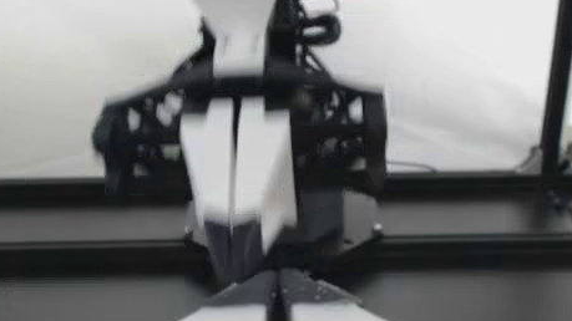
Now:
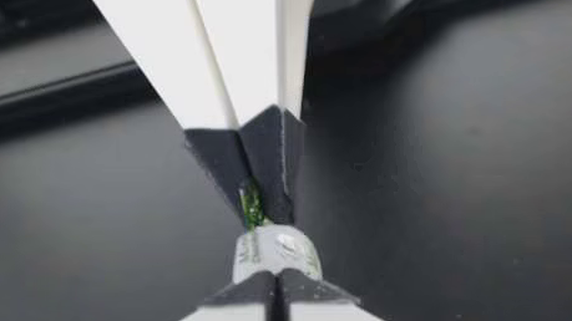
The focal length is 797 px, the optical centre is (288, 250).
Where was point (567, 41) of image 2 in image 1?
[460, 303]
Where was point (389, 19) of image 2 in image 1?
[338, 255]
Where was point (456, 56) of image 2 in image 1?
[379, 296]
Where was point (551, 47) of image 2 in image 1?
[448, 305]
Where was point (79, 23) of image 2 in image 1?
[87, 203]
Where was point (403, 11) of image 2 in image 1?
[349, 252]
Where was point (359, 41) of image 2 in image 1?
[310, 268]
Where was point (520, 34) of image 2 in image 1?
[428, 290]
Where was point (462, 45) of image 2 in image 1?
[385, 289]
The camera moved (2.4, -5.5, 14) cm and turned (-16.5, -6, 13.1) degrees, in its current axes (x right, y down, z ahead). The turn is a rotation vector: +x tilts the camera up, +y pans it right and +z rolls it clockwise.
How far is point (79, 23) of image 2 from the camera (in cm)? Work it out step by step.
In image 1: (87, 203)
Lens distortion: small
With the camera's turn undone = (87, 203) rotated by (16.5, 6, -13.1) degrees = (133, 8)
Parallax in x = 133 - 79 = 54 px
Pixels from centre = 133 - 288 = -155 px
Depth = (focal length * move right - pixels from centre * move ahead) / parallax = (797 * 2.4 - (-155) * 14) / 54 = (1912.8 - (-2170)) / 54 = 4082.8 / 54 = 75.6 cm
